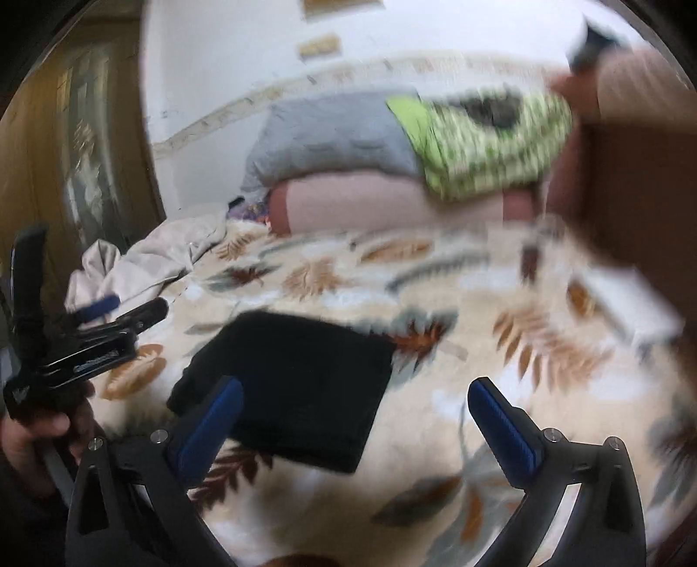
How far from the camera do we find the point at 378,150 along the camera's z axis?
0.619 meters

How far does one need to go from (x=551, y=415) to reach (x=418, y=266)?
339 mm

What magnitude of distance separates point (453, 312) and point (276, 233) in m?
0.654

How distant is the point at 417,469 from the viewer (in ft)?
0.562

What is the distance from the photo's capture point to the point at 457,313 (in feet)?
1.075

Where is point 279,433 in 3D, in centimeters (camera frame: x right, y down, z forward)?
(-6.0, 10.5, 18.7)

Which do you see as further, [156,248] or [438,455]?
[156,248]

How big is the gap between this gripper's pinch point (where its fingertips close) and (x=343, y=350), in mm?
107

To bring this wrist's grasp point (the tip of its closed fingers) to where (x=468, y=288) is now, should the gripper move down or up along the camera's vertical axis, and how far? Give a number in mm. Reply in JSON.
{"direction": "up", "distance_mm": 53}

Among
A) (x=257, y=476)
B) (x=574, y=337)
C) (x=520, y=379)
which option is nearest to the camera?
(x=257, y=476)

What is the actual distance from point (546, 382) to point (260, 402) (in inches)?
10.47

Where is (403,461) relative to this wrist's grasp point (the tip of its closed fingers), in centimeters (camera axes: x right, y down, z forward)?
(3.7, 8.9, 5.0)

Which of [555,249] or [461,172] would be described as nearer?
[555,249]

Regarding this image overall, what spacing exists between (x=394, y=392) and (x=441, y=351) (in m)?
0.073

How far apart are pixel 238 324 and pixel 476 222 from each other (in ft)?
1.993

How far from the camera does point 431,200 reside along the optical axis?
2.083 feet

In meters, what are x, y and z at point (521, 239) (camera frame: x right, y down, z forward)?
(0.378, -0.138, 0.512)

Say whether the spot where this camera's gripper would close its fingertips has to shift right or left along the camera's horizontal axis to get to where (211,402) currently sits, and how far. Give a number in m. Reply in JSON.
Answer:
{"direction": "left", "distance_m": 0.053}

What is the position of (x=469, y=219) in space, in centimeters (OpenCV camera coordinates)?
(29.6, -20.8, 62.4)

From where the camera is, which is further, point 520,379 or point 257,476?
point 520,379

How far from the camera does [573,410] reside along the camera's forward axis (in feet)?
0.551

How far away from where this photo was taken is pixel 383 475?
17.2 centimetres

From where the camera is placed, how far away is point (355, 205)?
70.2cm

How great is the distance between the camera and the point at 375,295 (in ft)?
1.295

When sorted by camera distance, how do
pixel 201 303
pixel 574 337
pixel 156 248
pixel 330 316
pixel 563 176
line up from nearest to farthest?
pixel 574 337
pixel 330 316
pixel 201 303
pixel 563 176
pixel 156 248

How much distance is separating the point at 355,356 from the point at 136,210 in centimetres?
144.5

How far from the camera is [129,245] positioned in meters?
0.982
